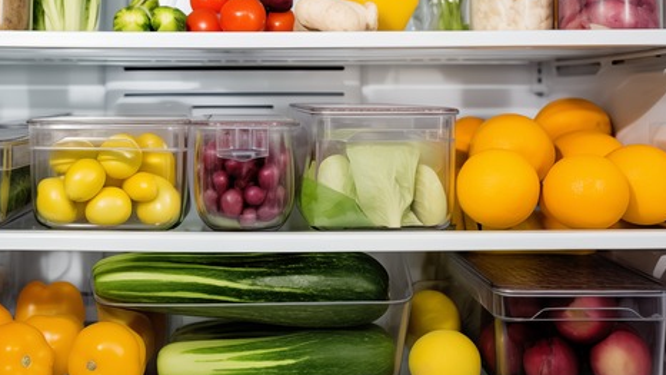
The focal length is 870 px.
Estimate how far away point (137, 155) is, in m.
0.750
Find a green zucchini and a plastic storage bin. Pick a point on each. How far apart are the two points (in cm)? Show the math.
Green zucchini: pixel (250, 286), depth ≈ 76.5 cm
Plastic storage bin: pixel (562, 322), depth ≈ 74.7 cm
Difference in the image plane ≈ 26.7 cm
Depth difference = 76.5 - 74.7 = 1.8 cm
Distance = √(difference in the image plane² + depth difference²) = √(26.7² + 1.8²) = 26.8 cm
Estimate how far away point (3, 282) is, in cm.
94.8
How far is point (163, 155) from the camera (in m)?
0.761
